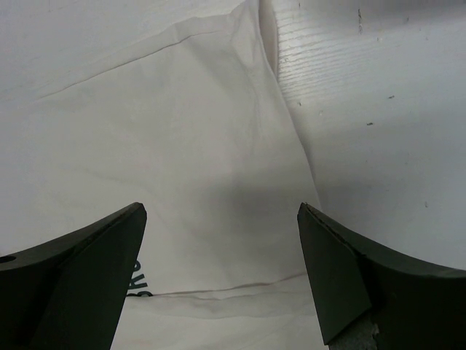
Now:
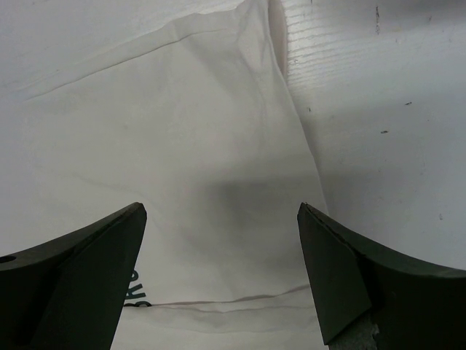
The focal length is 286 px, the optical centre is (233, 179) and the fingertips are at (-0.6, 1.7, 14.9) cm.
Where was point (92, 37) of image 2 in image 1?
[102, 40]
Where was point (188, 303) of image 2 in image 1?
[188, 292]
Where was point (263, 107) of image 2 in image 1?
[256, 101]
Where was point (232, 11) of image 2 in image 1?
[228, 15]
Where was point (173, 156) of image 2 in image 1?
[175, 150]
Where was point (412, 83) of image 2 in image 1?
[394, 78]
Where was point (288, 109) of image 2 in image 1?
[279, 104]
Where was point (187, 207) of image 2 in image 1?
[188, 199]
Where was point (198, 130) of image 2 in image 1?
[197, 124]
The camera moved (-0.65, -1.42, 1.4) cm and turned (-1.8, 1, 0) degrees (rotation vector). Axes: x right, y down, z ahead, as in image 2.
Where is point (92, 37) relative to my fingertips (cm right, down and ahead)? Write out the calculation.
Match in image 1: (102, 40)
Lens distortion: small
Corrected for the turn = (102, 40) rotated by (1.8, -1, 0) degrees = (94, 28)
Disparity in y = 28 - 37 = -9 px, too small to triangulate
Estimated depth ≈ 20.6 cm
Right of the camera ≈ -10.3 cm
Down from the camera ≈ -10.3 cm
From the fingertips = (right, down, depth) - fingertips = (-10.3, -10.3, 20.6) - (-0.6, 1.7, 14.9) = (-9.7, -12.0, 5.7) cm
Is that point where the fingertips would close? no
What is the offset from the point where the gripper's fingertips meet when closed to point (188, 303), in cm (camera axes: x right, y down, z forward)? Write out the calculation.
Match in image 1: (188, 292)
Lens distortion: small
Corrected for the turn = (188, 292) rotated by (1.8, -1, 0) degrees = (183, 282)
Disparity in y = 282 - 303 = -21 px
Pixels from centre = 282 - 179 = 103 px
Depth = (focal length × move down - pixels from centre × move ahead) / disparity = (286 × (-1.42) - 103 × 1.4) / (-21) = (-406.12 - 144.2) / (-21) = -550.32 / (-21) = 26.2 cm
Right of the camera = (x - centre x) × depth / focal length = (188 - 233) × 26.2 / 286 = -4.1 cm
Down from the camera = (y - centre y) × depth / focal length = (303 - 179) × 26.2 / 286 = 11.4 cm
From the fingertips = (right, down, depth) - fingertips = (-4.1, 11.4, 26.2) - (-0.6, 1.7, 14.9) = (-3.5, 9.7, 11.3) cm
Is that point where the fingertips would close? no
